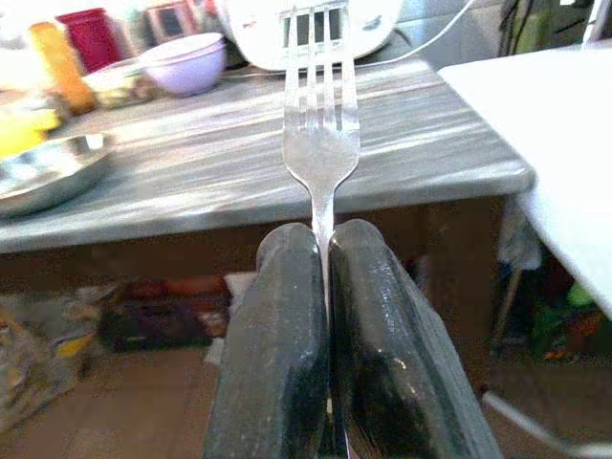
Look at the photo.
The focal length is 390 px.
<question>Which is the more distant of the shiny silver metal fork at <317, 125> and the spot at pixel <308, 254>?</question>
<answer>the shiny silver metal fork at <317, 125></answer>
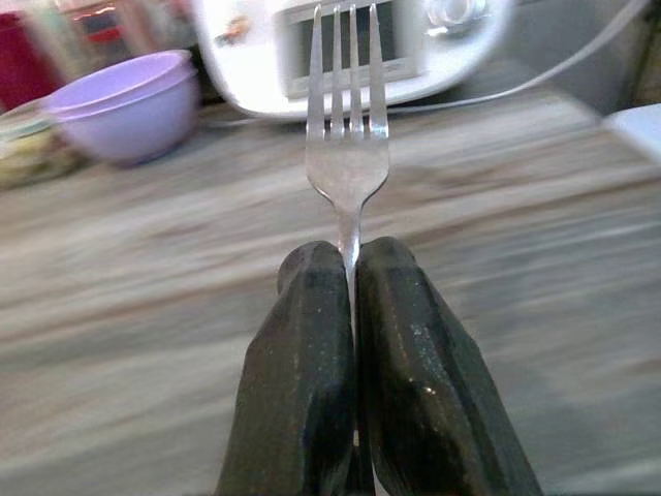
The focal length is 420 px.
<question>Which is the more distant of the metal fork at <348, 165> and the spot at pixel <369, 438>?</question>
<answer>the metal fork at <348, 165></answer>
